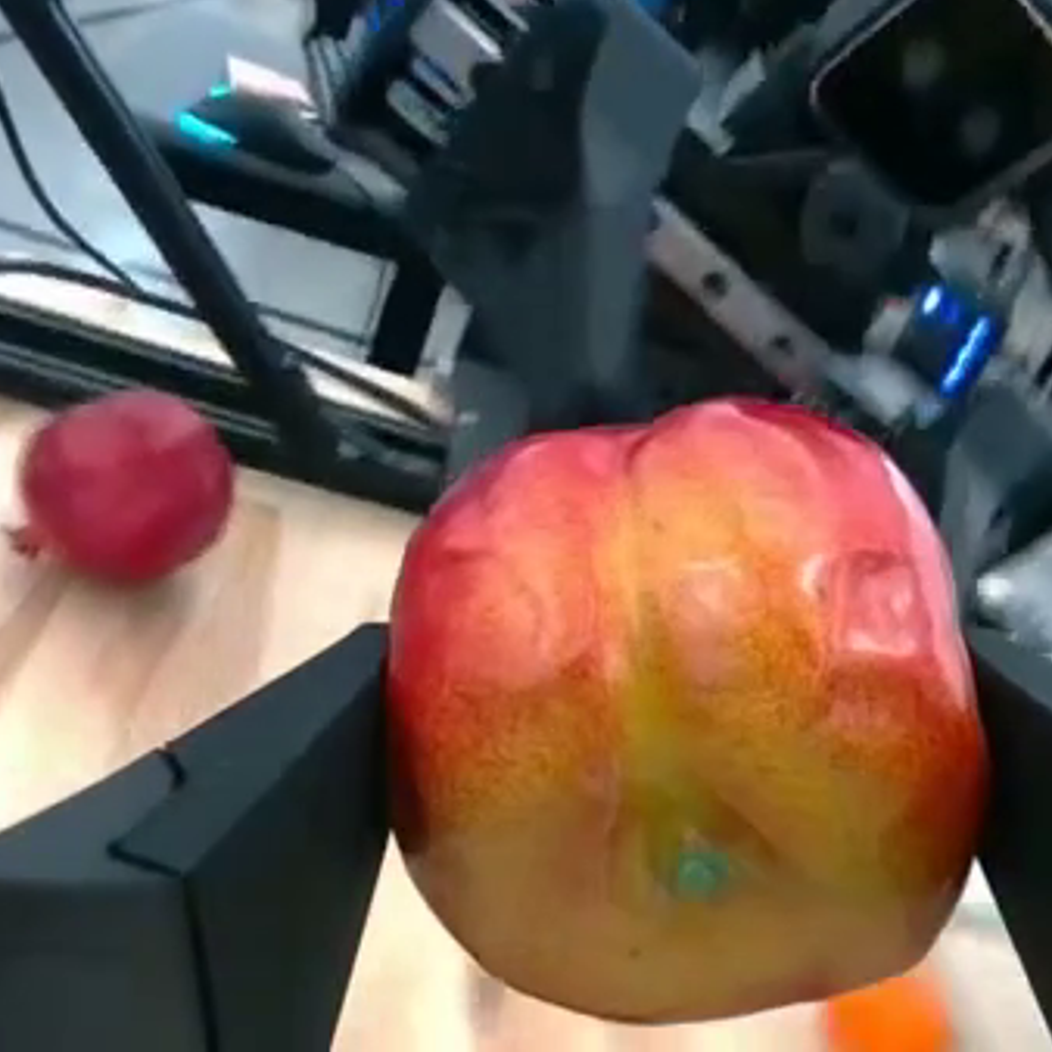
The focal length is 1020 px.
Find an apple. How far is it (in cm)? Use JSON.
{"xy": [683, 698], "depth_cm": 8.5}
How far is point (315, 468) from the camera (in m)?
0.549
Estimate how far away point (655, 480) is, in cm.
9.4
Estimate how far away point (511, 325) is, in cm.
14.8
